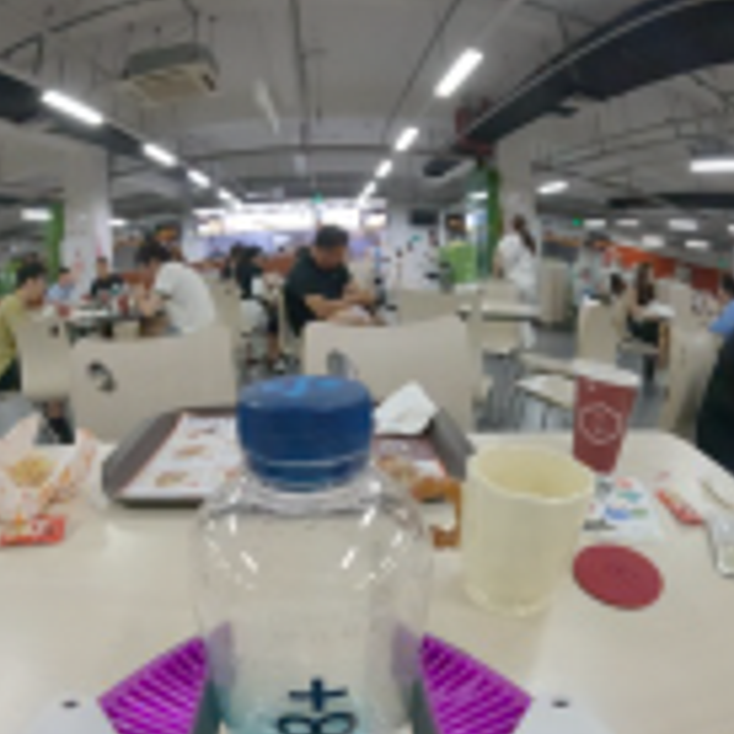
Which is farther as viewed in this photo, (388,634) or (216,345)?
(216,345)

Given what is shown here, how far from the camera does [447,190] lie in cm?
795.6

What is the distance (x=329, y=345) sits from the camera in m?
0.833

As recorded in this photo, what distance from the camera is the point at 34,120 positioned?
3202mm

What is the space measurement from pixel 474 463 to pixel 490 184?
23.217 ft

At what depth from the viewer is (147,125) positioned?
16.912ft

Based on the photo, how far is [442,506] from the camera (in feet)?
1.471

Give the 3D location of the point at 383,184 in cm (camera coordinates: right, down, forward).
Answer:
(33.9, -324.7, 784.4)

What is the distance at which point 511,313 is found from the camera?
7.609ft

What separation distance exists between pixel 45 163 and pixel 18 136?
3.873 feet

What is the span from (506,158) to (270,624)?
7.283 metres

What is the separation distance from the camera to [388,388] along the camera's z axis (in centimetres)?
85.7

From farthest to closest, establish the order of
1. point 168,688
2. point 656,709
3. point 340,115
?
point 340,115 → point 656,709 → point 168,688

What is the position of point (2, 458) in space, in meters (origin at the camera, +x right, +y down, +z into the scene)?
(-0.413, 0.084, 0.408)

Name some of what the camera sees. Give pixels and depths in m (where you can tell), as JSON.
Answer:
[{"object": "cream cup", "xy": [522, 522], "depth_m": 0.268}, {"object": "pale round table", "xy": [40, 613], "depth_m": 0.259}, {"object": "red lid", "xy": [618, 570], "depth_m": 0.335}, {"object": "clear water bottle", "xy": [313, 613]}, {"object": "cap", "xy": [308, 431], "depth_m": 0.086}, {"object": "darker cup", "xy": [608, 415], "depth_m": 0.504}]

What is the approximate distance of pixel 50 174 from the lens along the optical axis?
5596 millimetres

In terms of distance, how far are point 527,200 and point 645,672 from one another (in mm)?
7122
